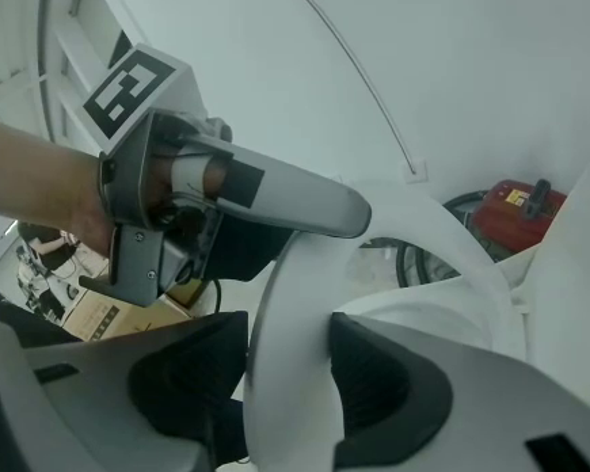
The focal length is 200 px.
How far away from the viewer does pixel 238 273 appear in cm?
16.4

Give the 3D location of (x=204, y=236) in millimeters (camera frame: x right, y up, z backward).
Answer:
(-68, -1, -146)

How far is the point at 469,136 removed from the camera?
500 millimetres

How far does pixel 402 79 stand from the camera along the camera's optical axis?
468mm

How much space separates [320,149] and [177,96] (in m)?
0.742

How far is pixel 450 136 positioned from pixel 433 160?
0.350 ft

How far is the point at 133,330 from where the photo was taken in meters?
0.857

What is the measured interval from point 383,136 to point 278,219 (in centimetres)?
70.3

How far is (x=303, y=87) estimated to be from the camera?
59.8 centimetres

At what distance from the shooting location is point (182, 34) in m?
0.537

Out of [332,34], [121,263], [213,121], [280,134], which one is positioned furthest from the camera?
[280,134]

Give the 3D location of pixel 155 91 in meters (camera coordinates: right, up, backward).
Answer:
(-0.073, 0.074, -0.078)

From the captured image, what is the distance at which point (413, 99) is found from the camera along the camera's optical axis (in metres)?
0.500

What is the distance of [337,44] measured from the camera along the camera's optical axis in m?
0.454

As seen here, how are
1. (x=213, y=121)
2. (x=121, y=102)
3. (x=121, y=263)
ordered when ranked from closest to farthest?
1. (x=121, y=102)
2. (x=121, y=263)
3. (x=213, y=121)

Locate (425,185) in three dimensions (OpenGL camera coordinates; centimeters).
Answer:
(50.3, 18.6, -69.9)

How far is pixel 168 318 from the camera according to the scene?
3.388 feet

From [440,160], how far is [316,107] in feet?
1.571

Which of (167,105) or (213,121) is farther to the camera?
(213,121)

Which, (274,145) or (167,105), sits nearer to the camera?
(167,105)

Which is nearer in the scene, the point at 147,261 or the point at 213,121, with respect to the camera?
the point at 147,261

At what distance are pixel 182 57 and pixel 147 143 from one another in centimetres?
98.8

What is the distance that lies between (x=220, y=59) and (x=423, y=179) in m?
0.914
